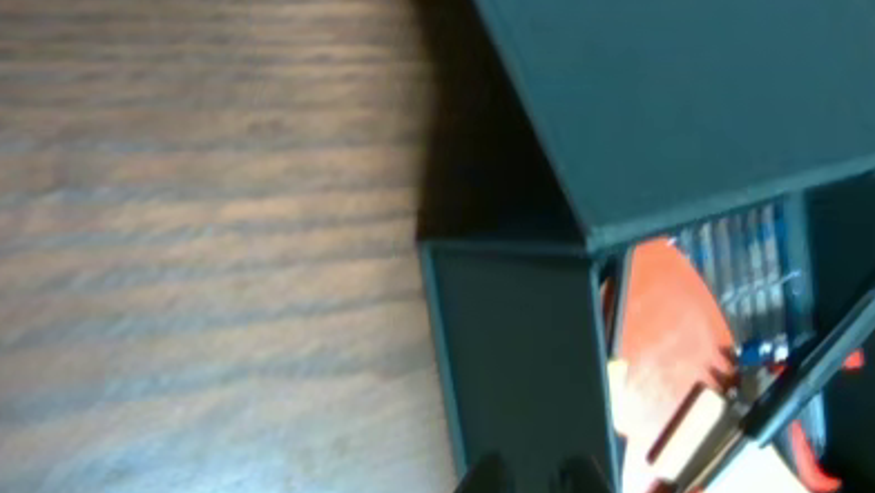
Euclidean distance to the container at (487, 355) from fingertips: 0.11 m
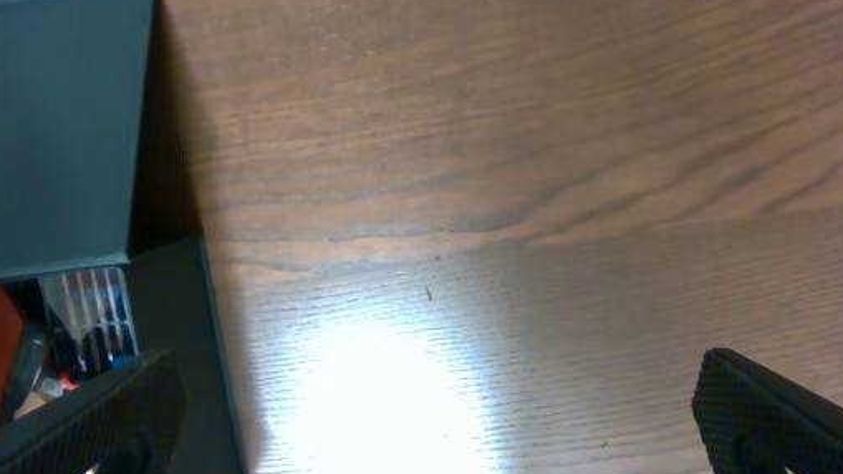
Euclidean distance to the container at (25, 82) from fingertips: 0.35 m
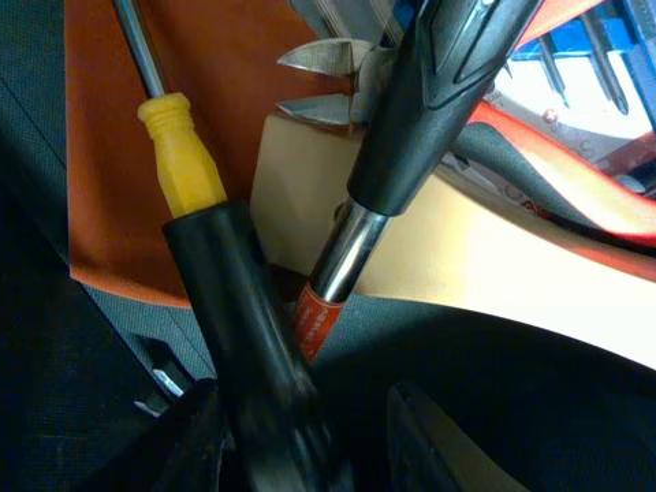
Euclidean distance to the blue bit case at (653, 101) from fingertips: 0.11 m
